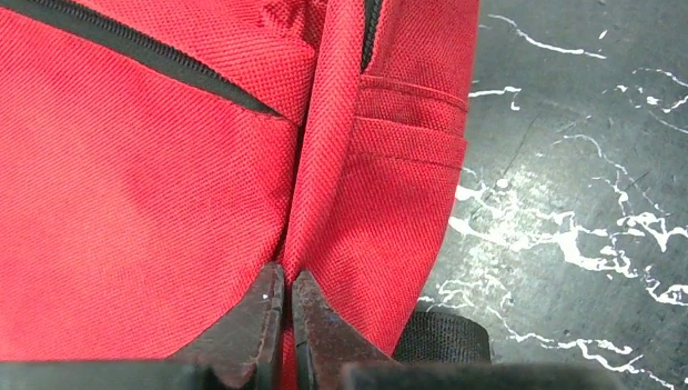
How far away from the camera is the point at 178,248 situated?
168 mm

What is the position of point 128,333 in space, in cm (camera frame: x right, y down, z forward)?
(-8.2, 5.3, 17.3)

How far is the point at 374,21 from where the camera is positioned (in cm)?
13.6

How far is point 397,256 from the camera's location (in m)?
0.166

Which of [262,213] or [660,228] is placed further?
[660,228]

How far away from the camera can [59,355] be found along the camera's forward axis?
6.89 inches

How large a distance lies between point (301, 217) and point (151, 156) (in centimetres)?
6.4

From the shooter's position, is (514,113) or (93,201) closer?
(93,201)

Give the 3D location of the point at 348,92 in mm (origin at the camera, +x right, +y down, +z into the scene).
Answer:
(1, -28, 133)

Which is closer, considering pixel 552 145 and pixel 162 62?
pixel 162 62

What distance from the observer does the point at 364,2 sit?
13.4cm

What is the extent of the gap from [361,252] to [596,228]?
0.403ft

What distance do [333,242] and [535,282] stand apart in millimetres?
113

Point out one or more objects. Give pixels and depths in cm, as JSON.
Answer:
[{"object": "black strap", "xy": [438, 337], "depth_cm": 21.1}]

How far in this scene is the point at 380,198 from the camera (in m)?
0.158

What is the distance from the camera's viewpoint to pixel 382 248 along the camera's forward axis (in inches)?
6.43

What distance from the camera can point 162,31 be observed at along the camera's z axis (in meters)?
0.147

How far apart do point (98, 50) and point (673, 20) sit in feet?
0.789
